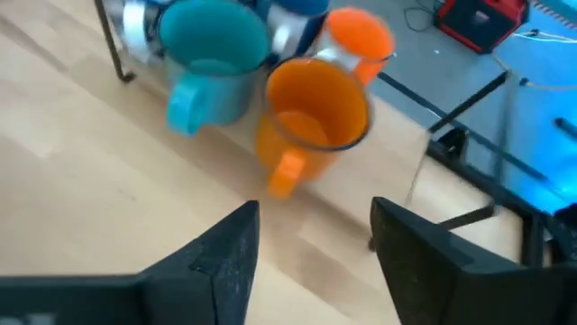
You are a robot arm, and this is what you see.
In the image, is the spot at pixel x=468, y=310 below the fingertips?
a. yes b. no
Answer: a. yes
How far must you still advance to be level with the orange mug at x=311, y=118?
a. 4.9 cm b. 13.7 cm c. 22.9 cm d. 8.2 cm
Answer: c. 22.9 cm
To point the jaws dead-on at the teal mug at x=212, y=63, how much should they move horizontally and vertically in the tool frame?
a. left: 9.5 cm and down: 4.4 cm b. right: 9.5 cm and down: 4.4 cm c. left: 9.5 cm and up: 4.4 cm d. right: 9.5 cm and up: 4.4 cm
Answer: c. left: 9.5 cm and up: 4.4 cm
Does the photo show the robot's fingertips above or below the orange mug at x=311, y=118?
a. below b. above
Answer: a. below
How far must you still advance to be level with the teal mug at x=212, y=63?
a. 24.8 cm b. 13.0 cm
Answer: a. 24.8 cm
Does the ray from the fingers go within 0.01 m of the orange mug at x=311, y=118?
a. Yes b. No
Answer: b. No
